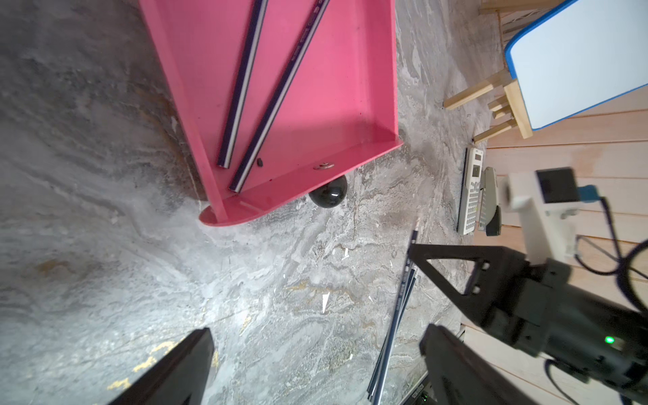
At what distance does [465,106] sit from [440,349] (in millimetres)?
470

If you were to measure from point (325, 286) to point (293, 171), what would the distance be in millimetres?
112

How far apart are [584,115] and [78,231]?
79.7 cm

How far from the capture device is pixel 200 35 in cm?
11.8

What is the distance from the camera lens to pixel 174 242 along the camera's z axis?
129mm

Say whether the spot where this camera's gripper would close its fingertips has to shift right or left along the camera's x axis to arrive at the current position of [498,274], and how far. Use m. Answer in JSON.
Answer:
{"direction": "right", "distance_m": 0.153}

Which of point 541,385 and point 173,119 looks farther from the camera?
point 541,385

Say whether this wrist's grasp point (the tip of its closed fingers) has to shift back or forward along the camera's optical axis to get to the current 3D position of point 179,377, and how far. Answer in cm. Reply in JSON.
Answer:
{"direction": "back", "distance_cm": 2.6}

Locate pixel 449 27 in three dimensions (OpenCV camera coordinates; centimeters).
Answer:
(19.7, -25.2, 33.8)

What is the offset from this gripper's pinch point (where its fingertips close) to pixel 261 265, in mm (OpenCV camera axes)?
(-42, -10, 73)

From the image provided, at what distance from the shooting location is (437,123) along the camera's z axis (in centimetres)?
34.8

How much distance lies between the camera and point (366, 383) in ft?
0.965

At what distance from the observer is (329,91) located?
17.8 cm

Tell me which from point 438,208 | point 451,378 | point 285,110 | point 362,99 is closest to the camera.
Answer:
point 451,378

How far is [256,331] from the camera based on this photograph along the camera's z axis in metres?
0.173

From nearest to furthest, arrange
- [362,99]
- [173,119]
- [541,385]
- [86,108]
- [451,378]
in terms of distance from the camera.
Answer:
[451,378] → [86,108] → [173,119] → [362,99] → [541,385]

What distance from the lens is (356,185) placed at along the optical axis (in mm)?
233

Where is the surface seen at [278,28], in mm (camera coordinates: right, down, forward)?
(-24, -106, 143)

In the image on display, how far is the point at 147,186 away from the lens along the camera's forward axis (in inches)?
4.63

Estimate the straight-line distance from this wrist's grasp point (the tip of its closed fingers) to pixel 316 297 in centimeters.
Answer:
12.2

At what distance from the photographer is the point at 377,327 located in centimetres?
29.9

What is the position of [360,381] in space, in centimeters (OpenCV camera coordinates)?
(5.5, 20.6, 28.6)

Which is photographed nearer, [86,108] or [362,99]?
[86,108]

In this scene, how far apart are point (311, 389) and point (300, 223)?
0.159 metres

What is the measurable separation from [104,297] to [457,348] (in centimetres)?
15.6

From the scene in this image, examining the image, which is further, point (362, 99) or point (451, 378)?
point (362, 99)

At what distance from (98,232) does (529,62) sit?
0.438 m
